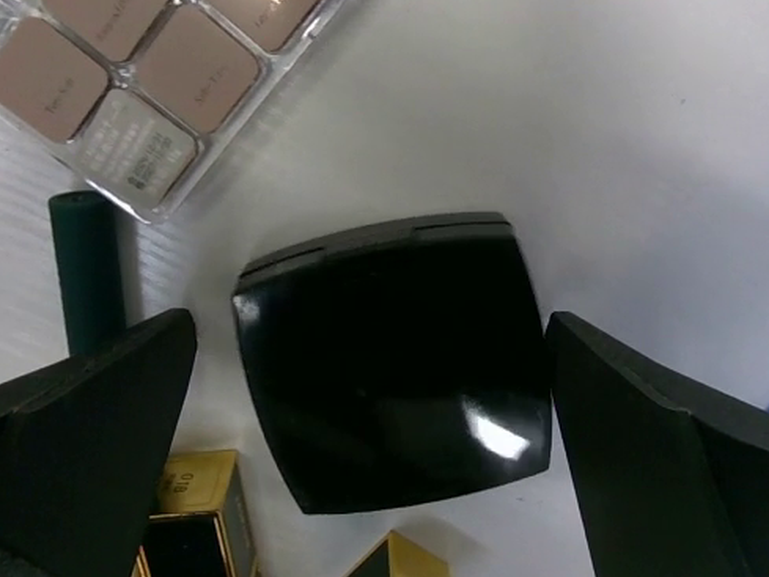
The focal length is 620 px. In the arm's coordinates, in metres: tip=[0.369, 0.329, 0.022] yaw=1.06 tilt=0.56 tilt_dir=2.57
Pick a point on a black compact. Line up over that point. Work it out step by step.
Black compact: at (393, 348)
Going straight down, the gripper lands at: (367, 324)
Offset right in the image ≈ 0.006 m
Offset up in the image ≈ 0.002 m
Image right, in the arm's axes = (cos(yaw), sin(yaw)) = (cos(1.06), sin(1.06)) = (0.489, 0.872)
Image up, in the arm's axes = (-sin(yaw), cos(yaw)) = (-0.872, 0.489)
Move = offset right × image right + offset up × image up = 0.006 × (0.489, 0.872) + 0.002 × (-0.872, 0.489) = (0.001, 0.006) m
New position = tip + move = (0.369, 0.329) + (0.001, 0.006) = (0.370, 0.335) m
Length of the move = √(0.001² + 0.006²) = 0.006 m
Lined up before moving (within 0.02 m)? 0.006 < 0.02, so yes
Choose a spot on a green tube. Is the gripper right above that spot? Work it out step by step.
Green tube: at (85, 238)
Going straight down, the gripper lands at: (367, 324)
Offset right in the image ≈ -0.061 m
Offset up in the image ≈ 0.025 m
Image right, in the arm's axes = (cos(yaw), sin(yaw)) = (cos(1.06), sin(1.06)) = (0.489, 0.872)
Image up, in the arm's axes = (-sin(yaw), cos(yaw)) = (-0.872, 0.489)
Move = offset right × image right + offset up × image up = -0.061 × (0.489, 0.872) + 0.025 × (-0.872, 0.489) = (-0.052, -0.041) m
New position = tip + move = (0.369, 0.329) + (-0.052, -0.041) = (0.317, 0.288) m
Length of the move = √((-0.052)² + (-0.041)²) = 0.066 m
Lined up (within 0.02 m)? 0.066 ≥ 0.02, so no
